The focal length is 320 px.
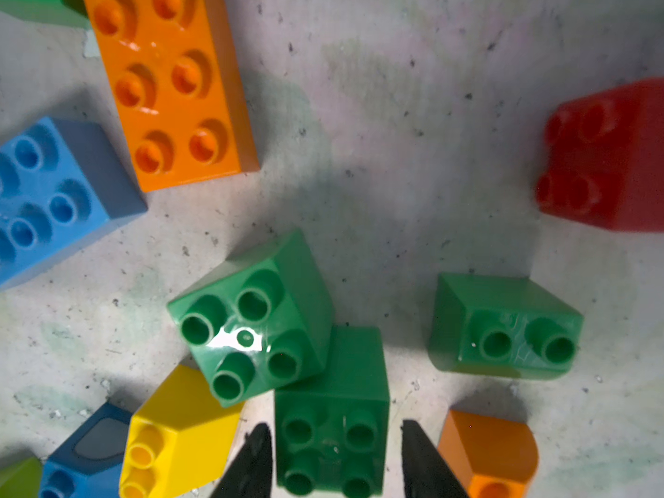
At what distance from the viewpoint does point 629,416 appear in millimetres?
120

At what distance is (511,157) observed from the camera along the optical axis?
0.10 meters

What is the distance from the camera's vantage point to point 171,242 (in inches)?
4.65

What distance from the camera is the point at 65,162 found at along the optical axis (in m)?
0.09

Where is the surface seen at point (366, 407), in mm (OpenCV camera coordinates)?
(9, 38, 82)

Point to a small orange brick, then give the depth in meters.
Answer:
(487, 454), 0.107 meters

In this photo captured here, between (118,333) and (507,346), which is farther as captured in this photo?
(118,333)

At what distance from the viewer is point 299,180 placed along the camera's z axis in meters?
0.11

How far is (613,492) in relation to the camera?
0.421 ft

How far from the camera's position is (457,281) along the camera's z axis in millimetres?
105

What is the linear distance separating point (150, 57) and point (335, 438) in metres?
0.11

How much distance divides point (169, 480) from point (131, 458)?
0.61 inches

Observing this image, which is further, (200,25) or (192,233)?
(192,233)

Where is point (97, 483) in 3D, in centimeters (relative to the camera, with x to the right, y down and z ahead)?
(-8.6, 8.0, 11.3)

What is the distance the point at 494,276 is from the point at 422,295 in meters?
0.03

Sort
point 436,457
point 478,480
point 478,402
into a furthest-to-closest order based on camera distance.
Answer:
1. point 478,402
2. point 478,480
3. point 436,457

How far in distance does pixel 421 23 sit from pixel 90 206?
11.3cm

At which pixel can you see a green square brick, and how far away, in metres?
[332, 377], 0.089 metres

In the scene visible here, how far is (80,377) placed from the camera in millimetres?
135
